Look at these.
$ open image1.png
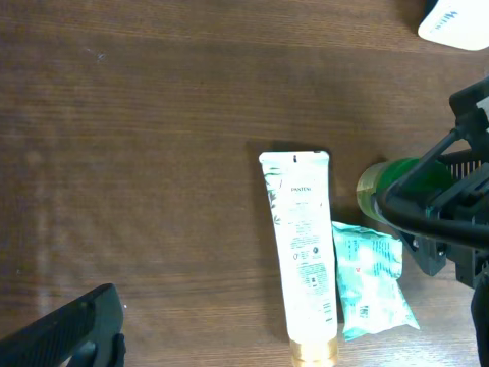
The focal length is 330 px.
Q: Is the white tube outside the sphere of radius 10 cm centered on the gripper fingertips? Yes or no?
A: Yes
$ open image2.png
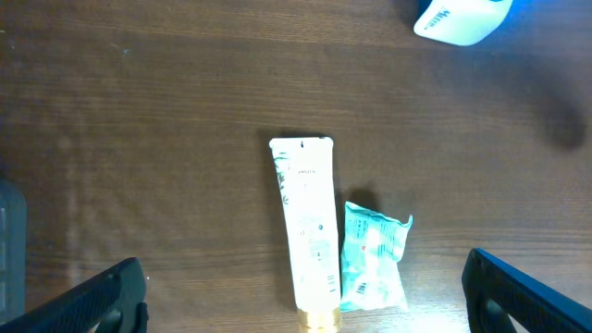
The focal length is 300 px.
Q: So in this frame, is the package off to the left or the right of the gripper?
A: Right
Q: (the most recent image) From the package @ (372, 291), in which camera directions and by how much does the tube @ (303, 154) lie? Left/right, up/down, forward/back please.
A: Left by 8.0 cm, up by 15.7 cm, back by 0.0 cm
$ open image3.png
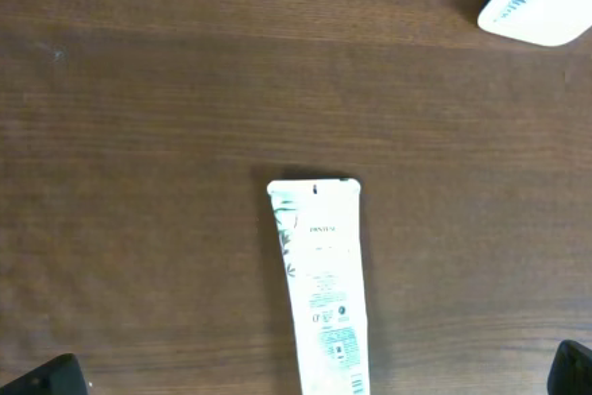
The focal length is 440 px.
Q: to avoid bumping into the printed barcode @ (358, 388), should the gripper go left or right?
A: Left
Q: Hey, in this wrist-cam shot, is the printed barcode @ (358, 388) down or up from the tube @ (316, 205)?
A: Down
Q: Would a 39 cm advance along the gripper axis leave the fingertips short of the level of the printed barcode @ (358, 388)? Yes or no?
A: No
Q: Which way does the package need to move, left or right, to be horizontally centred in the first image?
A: Left
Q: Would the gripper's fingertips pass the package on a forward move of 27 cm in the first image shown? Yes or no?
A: Yes
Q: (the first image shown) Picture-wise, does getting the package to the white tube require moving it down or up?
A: Up
